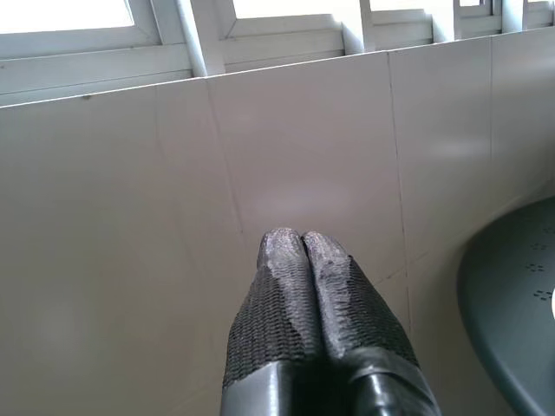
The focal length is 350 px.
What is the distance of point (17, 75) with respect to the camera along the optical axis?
0.813ft

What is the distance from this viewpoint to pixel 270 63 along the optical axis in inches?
14.13

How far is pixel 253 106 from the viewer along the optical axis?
26.8cm

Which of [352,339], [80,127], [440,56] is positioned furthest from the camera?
[440,56]

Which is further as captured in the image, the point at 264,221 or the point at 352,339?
the point at 264,221

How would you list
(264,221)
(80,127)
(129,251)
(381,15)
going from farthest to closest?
(381,15), (264,221), (129,251), (80,127)

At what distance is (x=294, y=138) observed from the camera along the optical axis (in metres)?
0.294

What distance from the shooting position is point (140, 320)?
0.245 meters

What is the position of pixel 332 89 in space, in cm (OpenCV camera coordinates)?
(4.6, -10.3, 31.0)

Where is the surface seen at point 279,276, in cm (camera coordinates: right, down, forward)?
(0.0, 1.3, 6.9)

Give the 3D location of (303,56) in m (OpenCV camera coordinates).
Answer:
(0.025, -0.164, 0.383)

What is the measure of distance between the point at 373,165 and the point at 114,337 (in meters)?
0.271

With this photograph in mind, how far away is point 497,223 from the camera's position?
1.606ft

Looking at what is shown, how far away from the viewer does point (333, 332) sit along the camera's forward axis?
0.198 ft

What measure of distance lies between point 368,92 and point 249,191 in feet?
0.517

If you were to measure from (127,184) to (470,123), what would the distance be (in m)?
0.412

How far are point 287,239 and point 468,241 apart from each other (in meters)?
0.483

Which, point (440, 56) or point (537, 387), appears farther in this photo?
point (440, 56)

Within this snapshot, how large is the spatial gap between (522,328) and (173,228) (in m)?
0.305

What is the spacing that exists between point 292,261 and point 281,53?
34.0 cm

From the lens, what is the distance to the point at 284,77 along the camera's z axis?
0.918 ft

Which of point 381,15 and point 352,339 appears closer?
point 352,339

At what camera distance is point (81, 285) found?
22.0 cm
